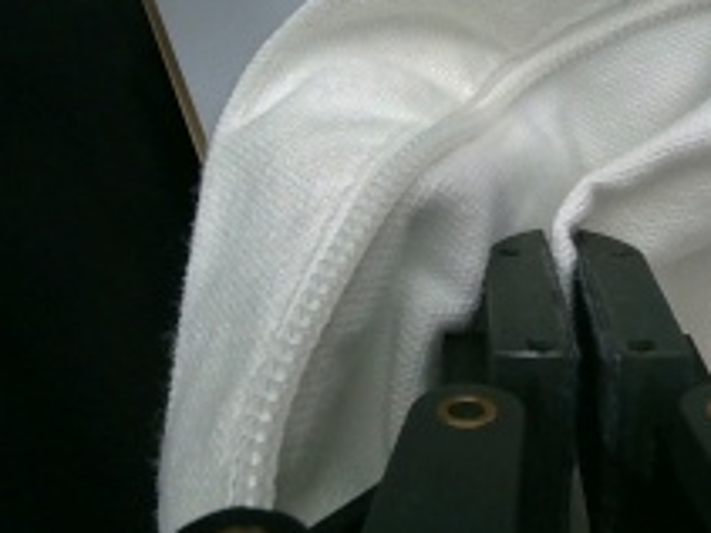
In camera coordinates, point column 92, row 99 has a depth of 24.0 cm.
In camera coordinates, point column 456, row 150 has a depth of 11.5 cm.
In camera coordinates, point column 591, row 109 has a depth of 13.0 cm.
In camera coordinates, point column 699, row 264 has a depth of 13.3 cm.
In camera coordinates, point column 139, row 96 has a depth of 23.5 cm.
